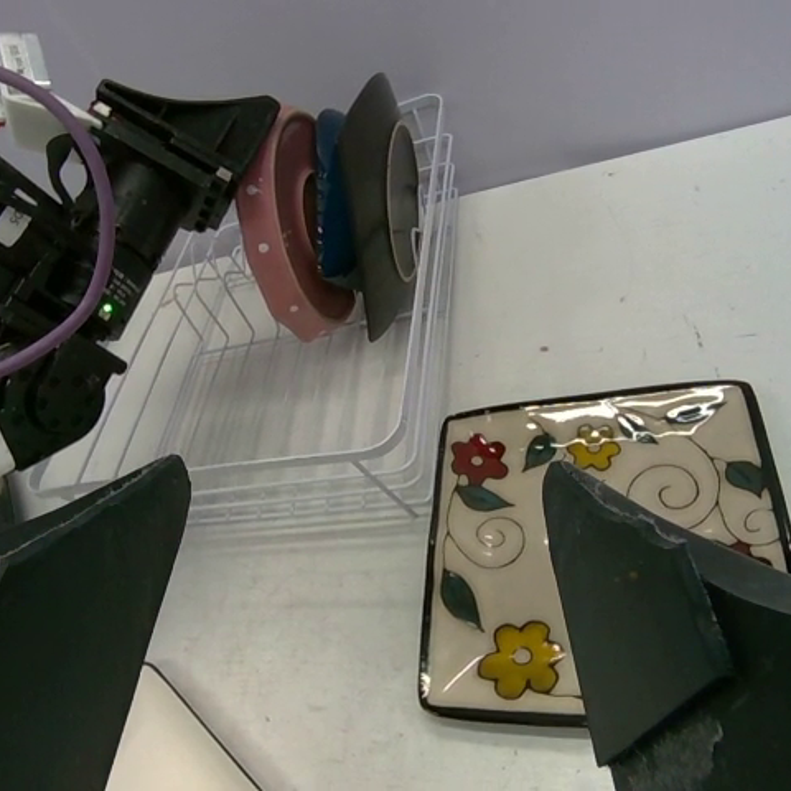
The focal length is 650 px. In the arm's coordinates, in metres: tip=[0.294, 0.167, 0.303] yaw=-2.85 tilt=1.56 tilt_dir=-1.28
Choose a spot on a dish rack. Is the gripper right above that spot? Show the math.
Dish rack: pixel (294, 432)
Spot straight below the gripper: (587, 733)
Error right in the picture ≈ -0.205 m
Error up in the picture ≈ 0.255 m
Picture right, in the arm's axes = (cos(yaw), sin(yaw)) = (cos(-2.85), sin(-2.85)) = (-0.958, -0.287)
Picture up, in the arm's axes = (-sin(yaw), cos(yaw)) = (0.287, -0.958)
Move = error right · picture right + error up · picture up = -0.205 · (-0.958, -0.287) + 0.255 · (0.287, -0.958) = (0.270, -0.185) m
Goal = tip + move = (0.294, 0.167) + (0.270, -0.185) = (0.564, -0.018) m
Length of the move = √(0.270² + (-0.185)²) = 0.327 m
Lined up (within 0.02 m)? 0.327 ≥ 0.02, so no
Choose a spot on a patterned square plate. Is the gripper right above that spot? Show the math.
Patterned square plate: pixel (681, 449)
Spot straight below the gripper: (587, 733)
Error right in the picture ≈ 0.090 m
Error up in the picture ≈ 0.157 m
Picture right, in the arm's axes = (cos(yaw), sin(yaw)) = (cos(-2.85), sin(-2.85)) = (-0.958, -0.287)
Picture up, in the arm's axes = (-sin(yaw), cos(yaw)) = (0.287, -0.958)
Move = error right · picture right + error up · picture up = 0.090 · (-0.958, -0.287) + 0.157 · (0.287, -0.958) = (-0.041, -0.176) m
Goal = tip + move = (0.294, 0.167) + (-0.041, -0.176) = (0.253, -0.009) m
Length of the move = √((-0.041)² + (-0.176)²) = 0.181 m
Lined up (within 0.02 m)? 0.181 ≥ 0.02, so no
